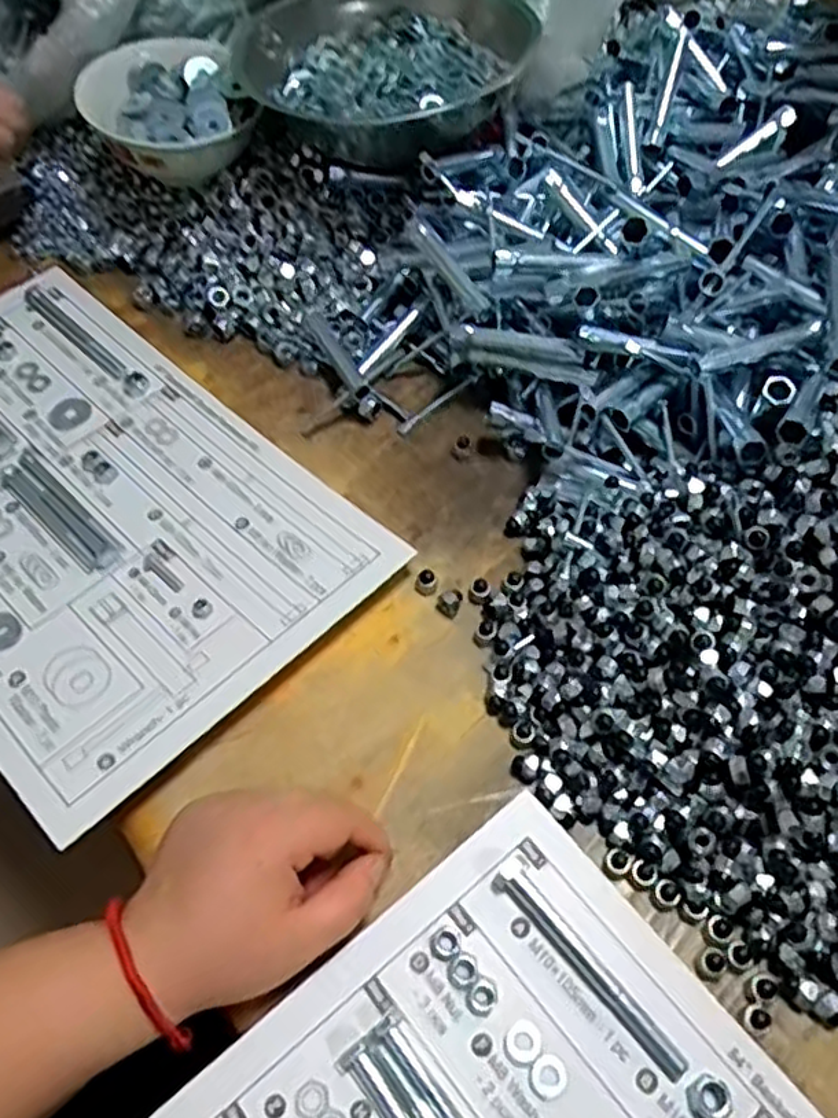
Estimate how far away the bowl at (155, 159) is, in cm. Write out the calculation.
Edge pixels: (75, 110), (260, 110)
Real span ≈ 14.6 cm
Apparent span = 260 − 75 = 185 px
Focal length ≈ 840 px
Depth = focal length × real span ÷ apparent span = 840 × 14.6 ÷ 185 = 66.3 cm
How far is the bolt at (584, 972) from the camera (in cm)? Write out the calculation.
Edge pixels: (500, 873), (683, 1074)
Real span ≈ 12.5 cm
Apparent span = √((683 − 500)² + (1074 − 873)²) = 272 px
Depth = focal length × real span ÷ apparent span = 840 × 12.5 ÷ 272 = 38.6 cm
